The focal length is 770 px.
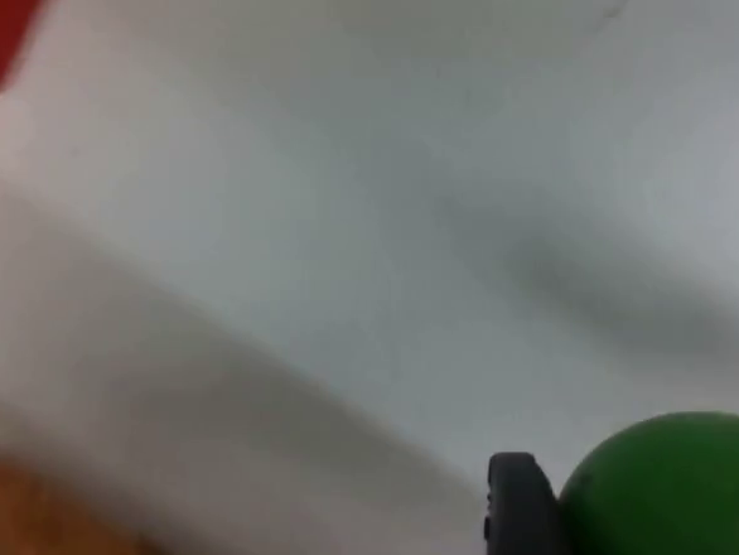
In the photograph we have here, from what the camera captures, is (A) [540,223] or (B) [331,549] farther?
(B) [331,549]

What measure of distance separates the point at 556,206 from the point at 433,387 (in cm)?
4.6

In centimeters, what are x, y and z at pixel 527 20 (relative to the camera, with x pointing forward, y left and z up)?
(14.4, -2.9, 4.7)

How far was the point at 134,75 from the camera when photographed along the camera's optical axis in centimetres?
16.5

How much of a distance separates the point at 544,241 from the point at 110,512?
0.126 metres

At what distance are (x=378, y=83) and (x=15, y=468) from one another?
134 millimetres

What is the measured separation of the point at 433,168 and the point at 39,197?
0.090m

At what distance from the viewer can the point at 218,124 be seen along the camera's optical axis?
16.3 centimetres

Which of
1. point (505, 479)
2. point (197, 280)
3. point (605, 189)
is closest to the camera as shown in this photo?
point (505, 479)

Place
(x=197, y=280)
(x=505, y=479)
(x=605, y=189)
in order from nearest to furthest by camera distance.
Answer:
(x=505, y=479)
(x=605, y=189)
(x=197, y=280)

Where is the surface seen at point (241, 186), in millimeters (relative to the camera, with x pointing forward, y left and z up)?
(165, 27, 19)

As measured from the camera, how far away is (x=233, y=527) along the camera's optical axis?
0.187 metres

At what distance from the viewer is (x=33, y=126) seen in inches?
6.83

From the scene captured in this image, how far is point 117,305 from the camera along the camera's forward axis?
18.0 centimetres

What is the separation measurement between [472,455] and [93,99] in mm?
112

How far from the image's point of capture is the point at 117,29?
164mm

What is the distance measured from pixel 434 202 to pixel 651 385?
0.185 feet

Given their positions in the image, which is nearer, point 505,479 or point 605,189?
point 505,479

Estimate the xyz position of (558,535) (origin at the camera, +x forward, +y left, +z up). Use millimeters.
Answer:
(86, -21, -29)

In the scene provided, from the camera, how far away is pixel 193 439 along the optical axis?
0.602 ft

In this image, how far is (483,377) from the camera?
0.162m

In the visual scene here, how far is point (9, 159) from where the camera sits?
0.580ft

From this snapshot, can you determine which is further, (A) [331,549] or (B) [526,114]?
(A) [331,549]
